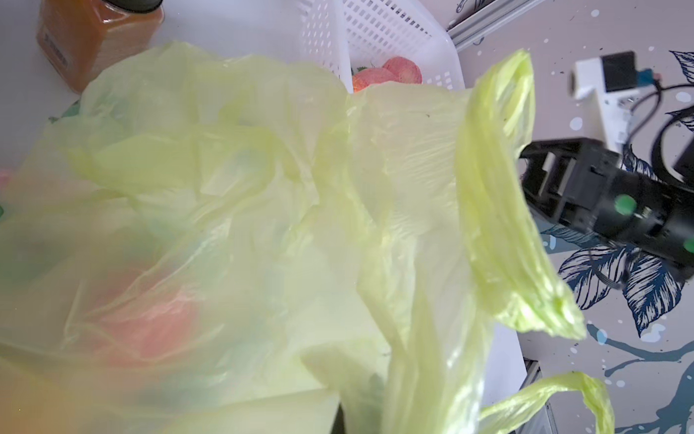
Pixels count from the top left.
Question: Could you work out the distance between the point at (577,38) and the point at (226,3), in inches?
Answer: 26 in.

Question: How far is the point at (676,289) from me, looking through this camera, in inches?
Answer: 23 in.

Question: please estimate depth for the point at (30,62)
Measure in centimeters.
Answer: 22 cm.

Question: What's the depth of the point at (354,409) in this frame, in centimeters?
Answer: 8 cm.

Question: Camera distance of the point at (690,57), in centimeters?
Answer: 53 cm.

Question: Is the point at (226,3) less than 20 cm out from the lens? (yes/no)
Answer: No.

